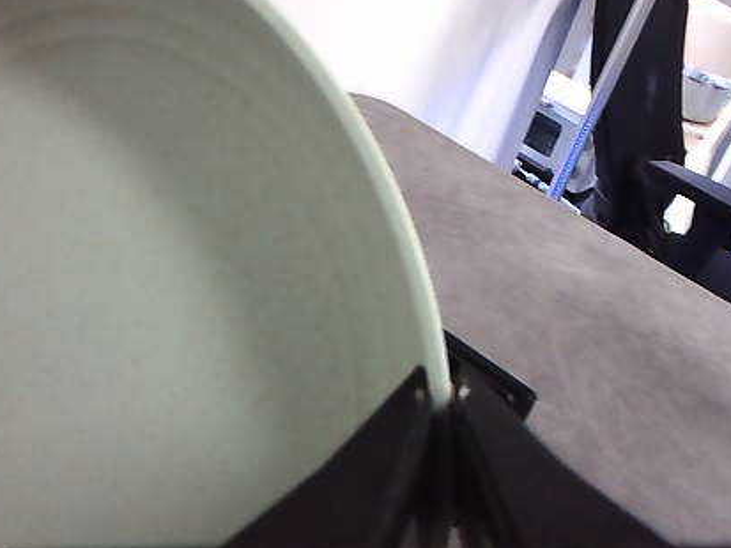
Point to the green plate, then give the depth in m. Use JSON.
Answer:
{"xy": [92, 267], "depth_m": 0.170}

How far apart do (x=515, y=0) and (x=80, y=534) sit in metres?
1.133

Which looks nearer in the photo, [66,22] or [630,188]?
[66,22]

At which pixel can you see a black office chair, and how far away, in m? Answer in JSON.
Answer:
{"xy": [694, 188], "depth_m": 1.246}

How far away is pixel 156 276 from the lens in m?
0.167

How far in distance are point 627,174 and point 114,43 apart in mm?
1379

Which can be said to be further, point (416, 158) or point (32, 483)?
point (416, 158)

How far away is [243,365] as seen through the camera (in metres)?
0.164

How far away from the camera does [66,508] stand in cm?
17.7

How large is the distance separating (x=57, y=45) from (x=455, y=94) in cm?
106.0

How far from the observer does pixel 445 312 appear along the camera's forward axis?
62.6 cm

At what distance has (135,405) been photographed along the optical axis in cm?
17.2

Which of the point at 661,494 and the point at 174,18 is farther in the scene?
the point at 661,494

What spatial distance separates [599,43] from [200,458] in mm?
1333

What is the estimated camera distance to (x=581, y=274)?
0.741 metres

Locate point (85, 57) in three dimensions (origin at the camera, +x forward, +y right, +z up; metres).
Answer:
(0.160, -0.054, 0.042)

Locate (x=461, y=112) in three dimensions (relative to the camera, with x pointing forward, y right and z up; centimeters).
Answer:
(123.5, 14.9, 25.3)

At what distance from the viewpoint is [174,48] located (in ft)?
0.496

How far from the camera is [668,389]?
24.62 inches
